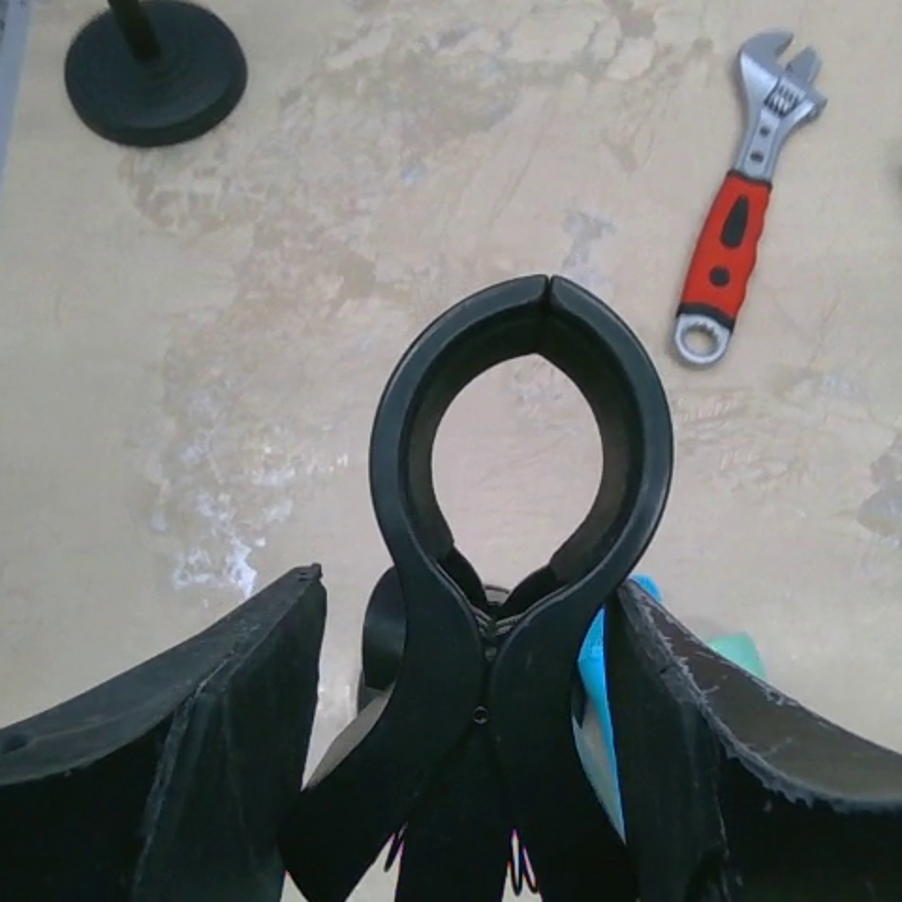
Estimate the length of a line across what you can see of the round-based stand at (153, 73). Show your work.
Real span ≈ 10.8 cm
Edges: (66, 73), (247, 73)
Apparent span = 247 − 66 = 181 px
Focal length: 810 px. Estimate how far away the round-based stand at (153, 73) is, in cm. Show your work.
Depth = focal length × real span ÷ apparent span = 810 × 10.8 ÷ 181 = 48.3 cm
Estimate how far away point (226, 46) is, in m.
0.505
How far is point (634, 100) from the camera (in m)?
0.523
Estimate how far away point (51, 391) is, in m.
0.439
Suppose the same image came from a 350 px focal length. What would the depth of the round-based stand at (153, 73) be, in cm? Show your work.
Depth = focal length × real span ÷ apparent span = 350 × 10.8 ÷ 181 = 20.9 cm
